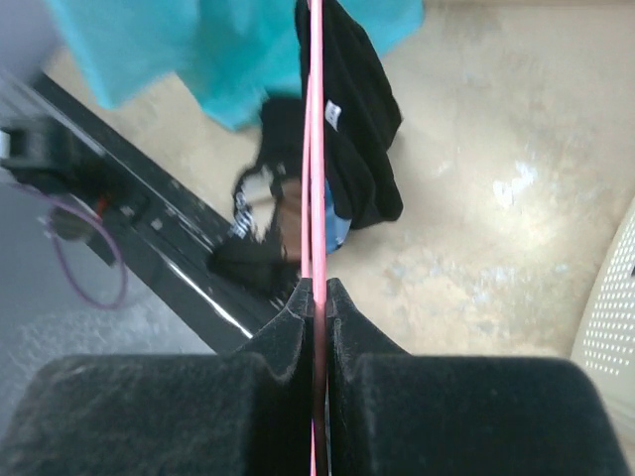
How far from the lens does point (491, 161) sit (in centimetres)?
50.1

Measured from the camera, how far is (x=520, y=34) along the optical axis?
1.700 ft

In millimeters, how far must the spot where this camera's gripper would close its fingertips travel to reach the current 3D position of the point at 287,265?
353

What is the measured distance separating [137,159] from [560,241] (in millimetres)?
615

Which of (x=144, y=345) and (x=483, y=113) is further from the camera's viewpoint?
(x=144, y=345)

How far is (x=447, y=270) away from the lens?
19.36 inches

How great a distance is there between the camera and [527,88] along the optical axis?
50.6 centimetres

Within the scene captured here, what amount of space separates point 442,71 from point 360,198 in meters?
0.263

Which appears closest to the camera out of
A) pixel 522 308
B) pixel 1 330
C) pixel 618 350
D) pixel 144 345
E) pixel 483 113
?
pixel 618 350

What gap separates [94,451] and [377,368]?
0.076ft

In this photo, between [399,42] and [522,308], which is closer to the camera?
[522,308]

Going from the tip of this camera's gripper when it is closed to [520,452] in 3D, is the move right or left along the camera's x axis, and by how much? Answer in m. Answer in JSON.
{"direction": "right", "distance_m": 0.016}

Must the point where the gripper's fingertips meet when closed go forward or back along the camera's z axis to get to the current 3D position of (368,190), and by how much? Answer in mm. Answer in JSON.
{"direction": "forward", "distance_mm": 244}

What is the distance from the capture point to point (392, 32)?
55.3 centimetres

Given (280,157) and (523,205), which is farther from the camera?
(280,157)

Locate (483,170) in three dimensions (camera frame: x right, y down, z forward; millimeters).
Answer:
(206, -95, 502)

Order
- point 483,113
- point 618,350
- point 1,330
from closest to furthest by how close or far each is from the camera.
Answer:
point 618,350
point 483,113
point 1,330

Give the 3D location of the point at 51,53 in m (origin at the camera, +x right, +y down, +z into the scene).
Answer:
(-0.491, -0.342, 0.691)

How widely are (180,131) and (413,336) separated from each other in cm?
46.0

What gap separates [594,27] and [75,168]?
2.335ft

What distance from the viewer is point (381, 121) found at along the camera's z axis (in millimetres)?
425

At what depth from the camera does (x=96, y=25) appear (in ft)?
0.984

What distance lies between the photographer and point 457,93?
1.718 feet

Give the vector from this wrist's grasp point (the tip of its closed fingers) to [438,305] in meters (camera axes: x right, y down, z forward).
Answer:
(0.144, 0.063, 0.338)

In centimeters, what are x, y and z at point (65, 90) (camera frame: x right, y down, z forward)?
(-44.9, -26.5, 66.8)

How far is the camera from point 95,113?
0.647 metres

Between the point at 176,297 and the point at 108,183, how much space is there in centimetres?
21.9
